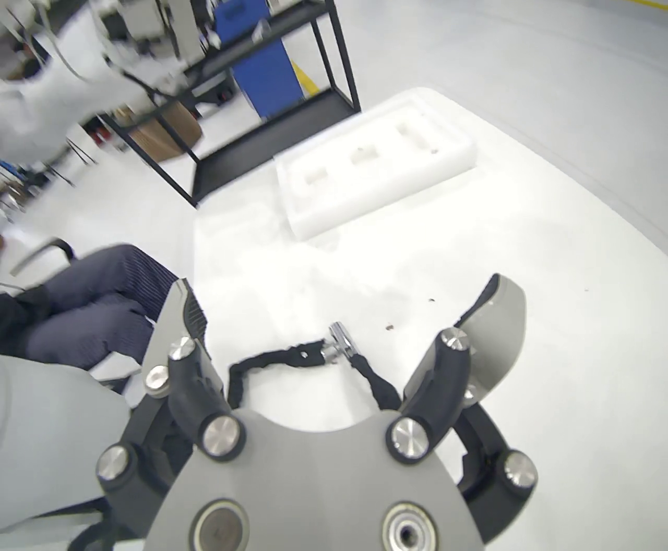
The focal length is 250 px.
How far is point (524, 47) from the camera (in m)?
1.505
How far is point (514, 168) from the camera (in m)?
0.348
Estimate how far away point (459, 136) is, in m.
0.359
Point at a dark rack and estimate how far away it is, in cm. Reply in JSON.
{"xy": [293, 114], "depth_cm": 107.9}
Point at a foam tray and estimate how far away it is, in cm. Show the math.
Location: (374, 166)
Edges: (281, 199), (456, 124)
Size in the image = √((456 − 281)² + (199 − 124)²) = 190 px
Real size ≈ 30.5 cm
Distance from the camera = focal length × real size / size in the image = 250 × 30.5 / 190 = 40.1 cm
